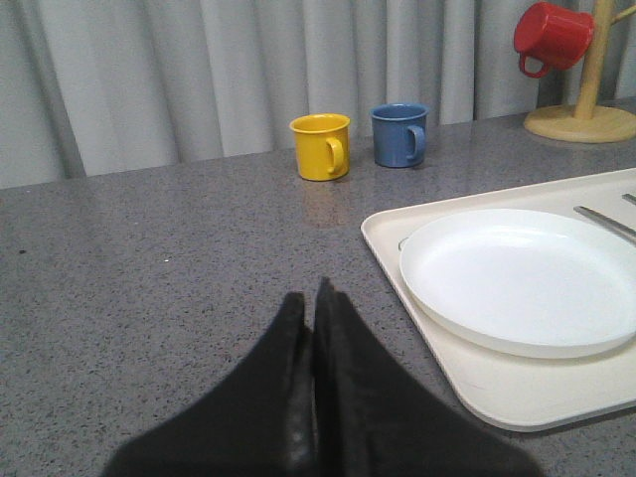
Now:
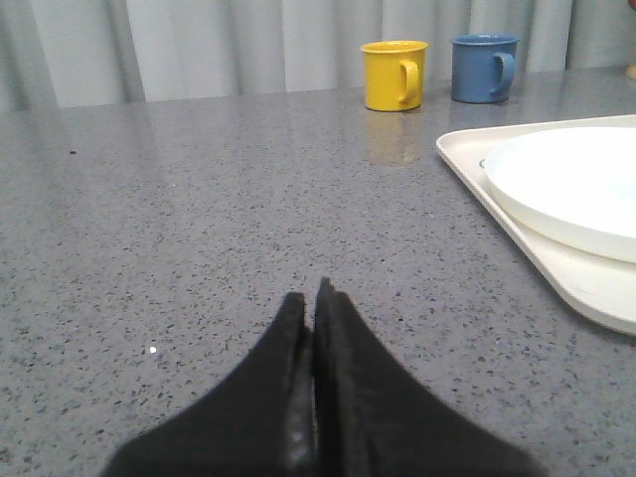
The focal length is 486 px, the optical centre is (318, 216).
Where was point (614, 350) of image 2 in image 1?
hidden
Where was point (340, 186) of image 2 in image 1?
[280, 280]
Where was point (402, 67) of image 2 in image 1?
[328, 145]
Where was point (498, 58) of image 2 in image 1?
[410, 131]
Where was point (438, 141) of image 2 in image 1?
[362, 226]
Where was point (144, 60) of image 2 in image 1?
[82, 137]
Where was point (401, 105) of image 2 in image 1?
[331, 175]
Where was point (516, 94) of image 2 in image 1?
[430, 155]
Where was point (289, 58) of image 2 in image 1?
[224, 126]
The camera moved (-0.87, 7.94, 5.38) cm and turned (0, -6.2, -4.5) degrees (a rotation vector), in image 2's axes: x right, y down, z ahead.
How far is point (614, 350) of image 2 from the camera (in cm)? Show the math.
In image 1: hidden, so can't triangulate
Depth by eye ~ 20.4 cm
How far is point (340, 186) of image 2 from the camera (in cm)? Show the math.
In image 1: (280, 280)
Lens distortion: small
With the camera's turn undone = (280, 280) rotated by (0, 6.2, 4.5) degrees = (328, 279)
Disparity in y = 279 - 186 = 93 px
Pixels from centre = 279 - 216 = 63 px
Depth = (focal length * move down - pixels from centre * move ahead) / disparity = (486 * 7.94 - 63 * 5.38) / 93 = (3858.84 - 338.94) / 93 = 3519.9 / 93 = 37.8 cm
